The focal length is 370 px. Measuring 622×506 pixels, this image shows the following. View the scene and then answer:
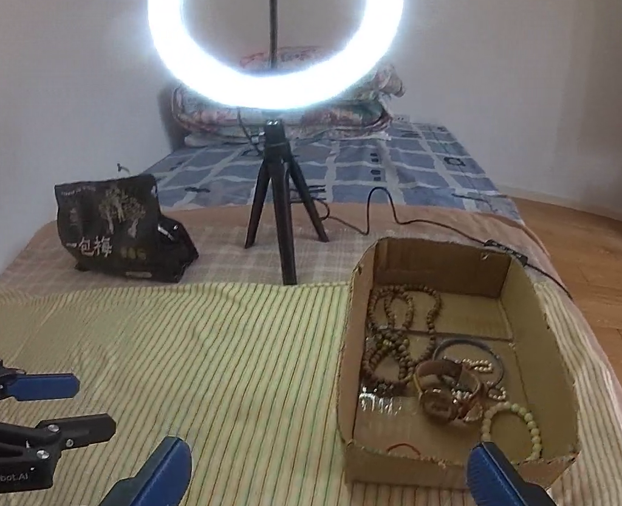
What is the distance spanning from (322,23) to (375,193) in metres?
1.079

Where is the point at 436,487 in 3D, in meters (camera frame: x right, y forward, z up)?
(0.087, 0.208, -0.156)

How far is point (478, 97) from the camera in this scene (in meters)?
1.467

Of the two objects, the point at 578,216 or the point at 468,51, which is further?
the point at 578,216

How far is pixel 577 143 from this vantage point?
1.432 meters

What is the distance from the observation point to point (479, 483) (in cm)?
8.3

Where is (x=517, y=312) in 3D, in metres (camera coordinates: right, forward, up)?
(0.213, 0.341, -0.052)

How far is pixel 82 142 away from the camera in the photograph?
0.797m

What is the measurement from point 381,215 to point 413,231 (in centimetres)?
7.0

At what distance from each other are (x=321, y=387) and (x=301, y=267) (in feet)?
0.673

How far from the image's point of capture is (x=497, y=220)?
616 mm

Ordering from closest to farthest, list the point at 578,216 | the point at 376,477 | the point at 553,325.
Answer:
the point at 376,477 → the point at 553,325 → the point at 578,216

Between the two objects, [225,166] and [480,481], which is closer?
[480,481]

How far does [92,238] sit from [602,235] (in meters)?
1.849

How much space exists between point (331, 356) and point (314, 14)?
1.524m

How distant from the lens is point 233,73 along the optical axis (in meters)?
0.369

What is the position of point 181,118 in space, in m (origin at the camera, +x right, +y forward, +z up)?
(-0.435, 1.171, 0.475)

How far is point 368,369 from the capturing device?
0.997 feet

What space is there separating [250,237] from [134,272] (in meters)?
0.173

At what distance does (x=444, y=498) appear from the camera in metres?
0.207

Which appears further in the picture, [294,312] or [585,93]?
[585,93]

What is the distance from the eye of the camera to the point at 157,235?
44.0 centimetres

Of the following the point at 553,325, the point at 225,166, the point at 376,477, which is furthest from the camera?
the point at 225,166
